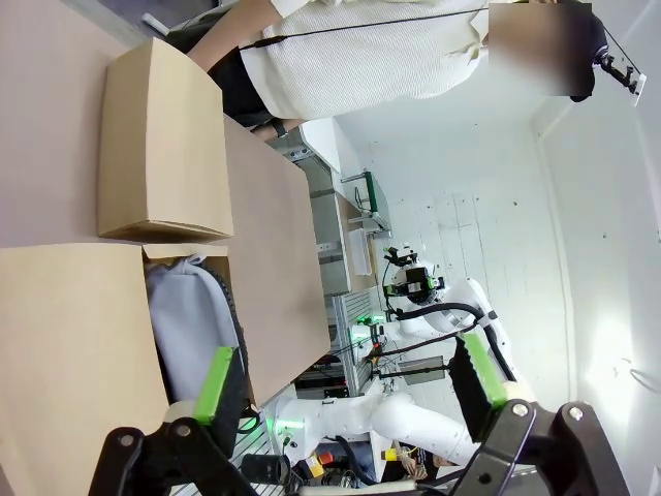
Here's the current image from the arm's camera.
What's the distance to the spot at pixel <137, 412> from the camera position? about 292mm
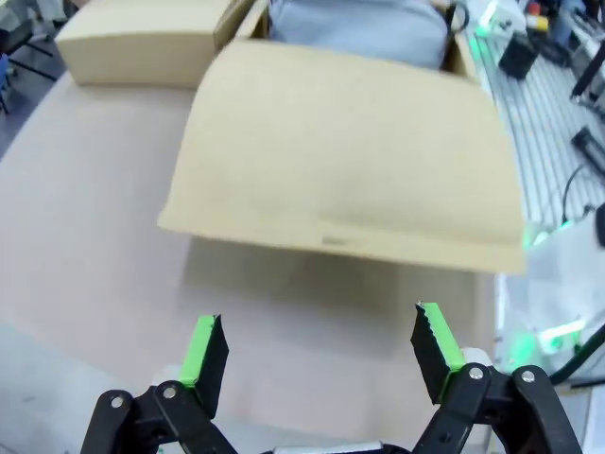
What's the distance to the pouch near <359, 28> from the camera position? about 331mm
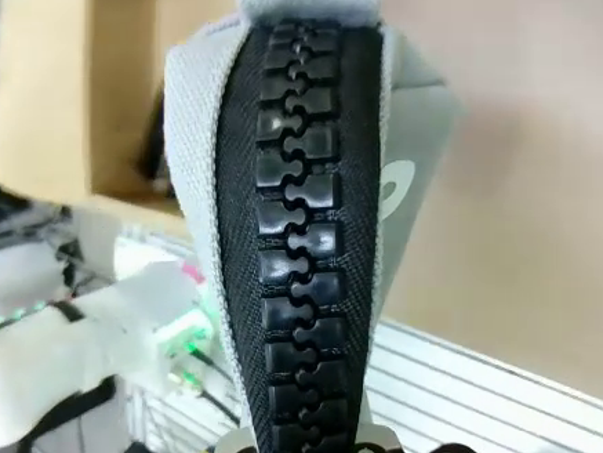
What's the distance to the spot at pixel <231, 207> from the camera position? about 75mm
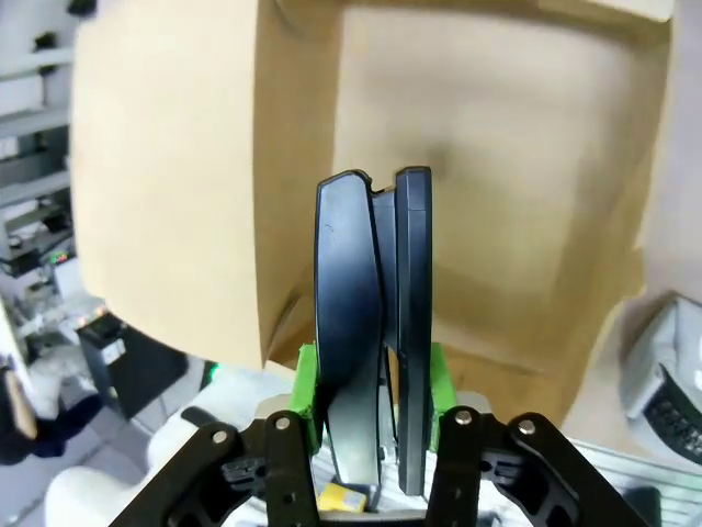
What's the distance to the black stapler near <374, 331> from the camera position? about 118mm
